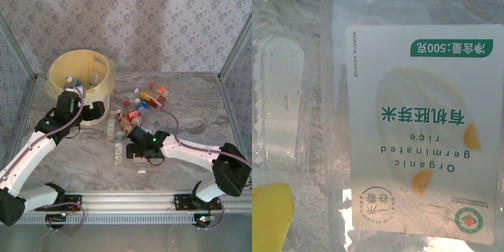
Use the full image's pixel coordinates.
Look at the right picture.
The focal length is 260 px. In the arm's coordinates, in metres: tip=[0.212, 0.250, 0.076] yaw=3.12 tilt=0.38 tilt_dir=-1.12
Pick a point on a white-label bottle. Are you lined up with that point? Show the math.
White-label bottle: at (426, 134)
Going straight down, the gripper lands at: (436, 147)
Gap right in the picture ~ -0.006 m
Gap up in the picture ~ 0.008 m
Picture right, in the arm's axes = (cos(yaw), sin(yaw)) = (cos(3.12), sin(3.12)) = (-1.000, 0.022)
Picture up, in the arm's axes = (-sin(yaw), cos(yaw)) = (-0.022, -1.000)
Move = gap right * picture right + gap up * picture up = -0.006 * (-1.000, 0.022) + 0.008 * (-0.022, -1.000) = (0.006, -0.008) m
New position = tip + move = (0.212, 0.250) + (0.006, -0.008) = (0.218, 0.242) m
Distance to move = sqrt(0.006**2 + (-0.008)**2) = 0.010 m
Lined up (within 0.02 m)? 0.010 < 0.02, so yes
